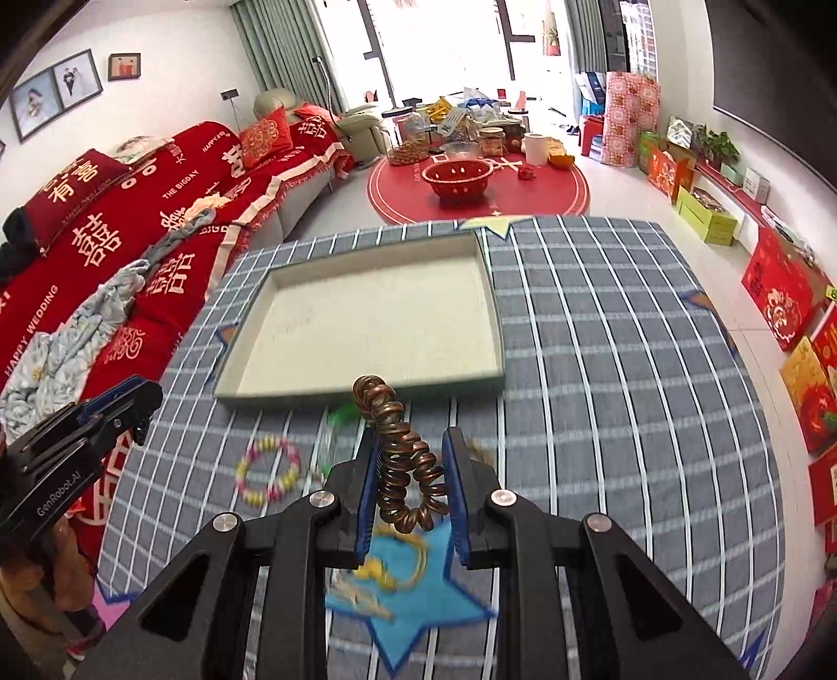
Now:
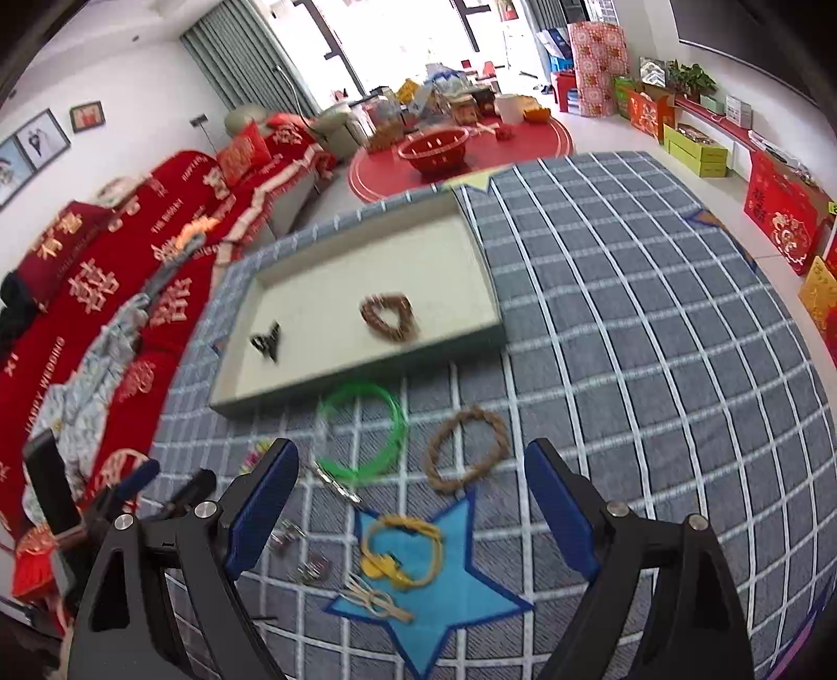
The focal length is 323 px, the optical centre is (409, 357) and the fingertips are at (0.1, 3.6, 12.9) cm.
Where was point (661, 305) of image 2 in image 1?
[642, 376]
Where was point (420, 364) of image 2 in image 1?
[424, 395]
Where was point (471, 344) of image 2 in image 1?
[472, 387]
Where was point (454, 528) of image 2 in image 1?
[438, 542]
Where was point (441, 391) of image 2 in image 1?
[440, 421]
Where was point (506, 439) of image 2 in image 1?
[492, 472]
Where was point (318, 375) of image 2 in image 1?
[328, 390]
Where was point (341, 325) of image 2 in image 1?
[352, 344]
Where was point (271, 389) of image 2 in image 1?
[281, 393]
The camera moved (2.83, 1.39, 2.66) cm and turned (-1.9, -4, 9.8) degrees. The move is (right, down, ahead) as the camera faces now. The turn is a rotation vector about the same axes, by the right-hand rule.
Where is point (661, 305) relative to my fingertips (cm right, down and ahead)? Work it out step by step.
Same point in image 1: (642, 376)
Lens distortion: too large to triangulate
Estimated depth ≈ 19.7 cm
Right of the camera ≈ 20.1 cm
Down from the camera ≈ -4.2 cm
From the fingertips = (right, down, depth) − fingertips = (20.1, -4.2, 19.7) − (0.1, 3.6, 12.9) = (20.0, -7.8, 6.8) cm
Is that point where the fingertips would close? no
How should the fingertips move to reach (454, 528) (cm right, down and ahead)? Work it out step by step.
Same point in image 1: (438, 542)
Lens distortion: too large to triangulate
Estimated depth ≈ 17.7 cm
Right of the camera ≈ 2.7 cm
Down from the camera ≈ 10.5 cm
From the fingertips = (right, down, depth) − fingertips = (2.7, 10.5, 17.7) − (0.1, 3.6, 12.9) = (2.6, 6.9, 4.8) cm
Is that point where the fingertips would close? no
